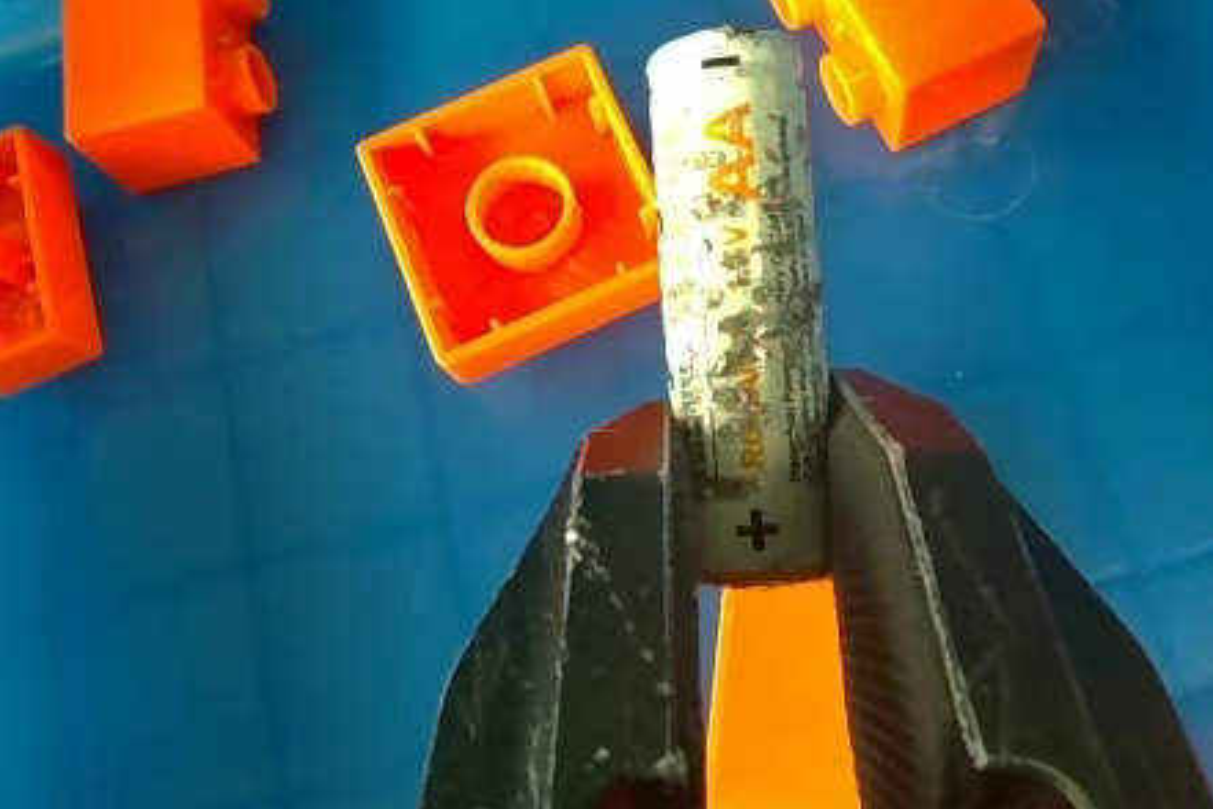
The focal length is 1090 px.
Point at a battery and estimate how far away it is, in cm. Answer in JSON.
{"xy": [735, 320], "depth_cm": 9.4}
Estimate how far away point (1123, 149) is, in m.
0.13
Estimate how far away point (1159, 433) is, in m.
0.12
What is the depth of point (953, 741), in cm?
6.0
